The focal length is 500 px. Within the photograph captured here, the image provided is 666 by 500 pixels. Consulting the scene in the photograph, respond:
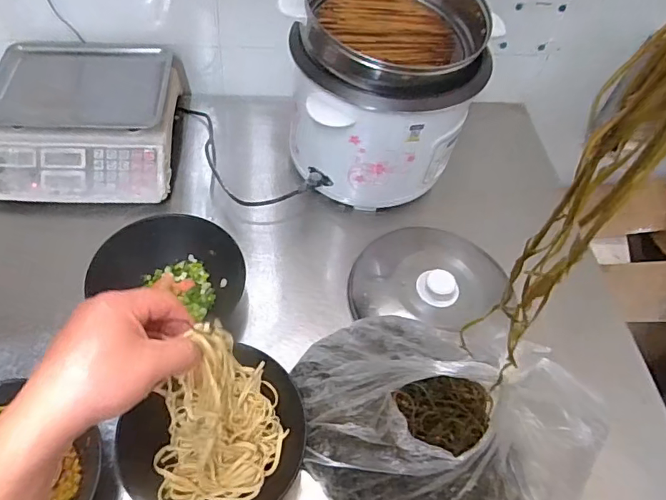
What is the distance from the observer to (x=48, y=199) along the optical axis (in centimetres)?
72.6

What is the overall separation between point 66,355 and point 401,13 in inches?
25.40

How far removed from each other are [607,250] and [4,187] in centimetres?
123.7

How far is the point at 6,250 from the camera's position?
75.0cm

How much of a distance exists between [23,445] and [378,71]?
571mm

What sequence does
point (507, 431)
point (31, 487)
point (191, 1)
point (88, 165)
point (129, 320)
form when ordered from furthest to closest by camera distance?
point (191, 1) > point (88, 165) > point (507, 431) > point (129, 320) > point (31, 487)

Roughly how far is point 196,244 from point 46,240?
10.41 inches

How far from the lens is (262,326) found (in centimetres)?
68.9

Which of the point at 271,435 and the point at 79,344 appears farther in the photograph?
the point at 271,435

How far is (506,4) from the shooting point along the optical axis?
84.9 cm

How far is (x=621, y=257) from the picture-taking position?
3.920 feet

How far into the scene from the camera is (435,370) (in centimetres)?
40.0

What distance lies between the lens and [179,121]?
2.867 feet

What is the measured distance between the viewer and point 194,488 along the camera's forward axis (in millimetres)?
513

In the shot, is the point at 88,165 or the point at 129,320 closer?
the point at 129,320

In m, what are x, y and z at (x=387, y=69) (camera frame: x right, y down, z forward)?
(0.070, -0.236, 0.659)

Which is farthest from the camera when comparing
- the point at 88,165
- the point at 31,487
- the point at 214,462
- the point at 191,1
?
the point at 191,1

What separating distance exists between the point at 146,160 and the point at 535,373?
1.978 ft

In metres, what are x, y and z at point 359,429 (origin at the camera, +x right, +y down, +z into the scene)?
(0.024, 0.168, 0.471)

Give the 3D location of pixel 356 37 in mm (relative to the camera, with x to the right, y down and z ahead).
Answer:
(30, -291, 688)

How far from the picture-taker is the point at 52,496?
49.5 cm

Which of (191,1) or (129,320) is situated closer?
(129,320)

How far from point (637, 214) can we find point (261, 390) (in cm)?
97.5
